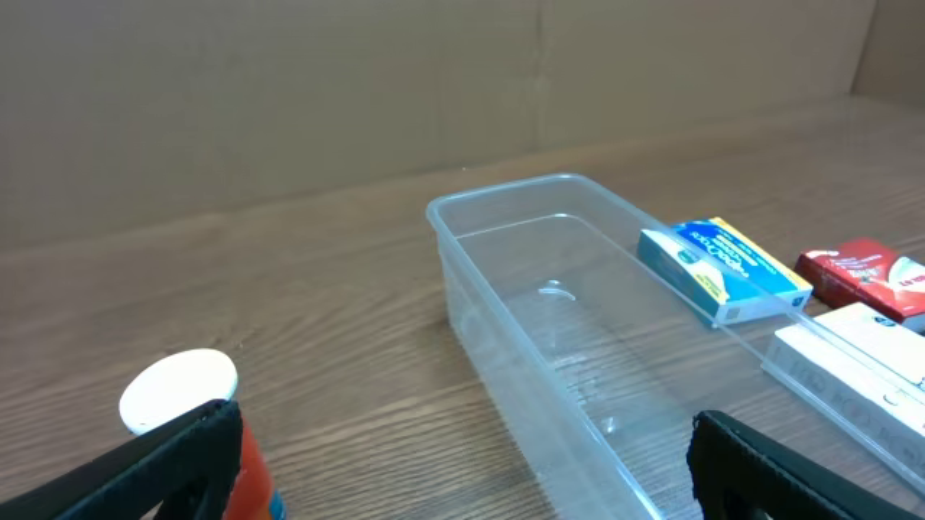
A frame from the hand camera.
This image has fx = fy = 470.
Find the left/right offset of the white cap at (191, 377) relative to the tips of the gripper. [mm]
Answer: 90 mm left
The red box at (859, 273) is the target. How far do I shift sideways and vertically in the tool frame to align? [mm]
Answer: 309 mm right, then 96 mm down
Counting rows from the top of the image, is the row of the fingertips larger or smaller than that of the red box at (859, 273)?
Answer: larger
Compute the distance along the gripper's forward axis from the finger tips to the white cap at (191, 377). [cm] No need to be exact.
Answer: 5 cm
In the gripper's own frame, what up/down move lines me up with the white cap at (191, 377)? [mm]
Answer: 31 mm down
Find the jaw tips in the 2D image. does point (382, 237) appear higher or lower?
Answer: higher
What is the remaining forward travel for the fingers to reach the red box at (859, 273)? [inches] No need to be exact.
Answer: 10 in
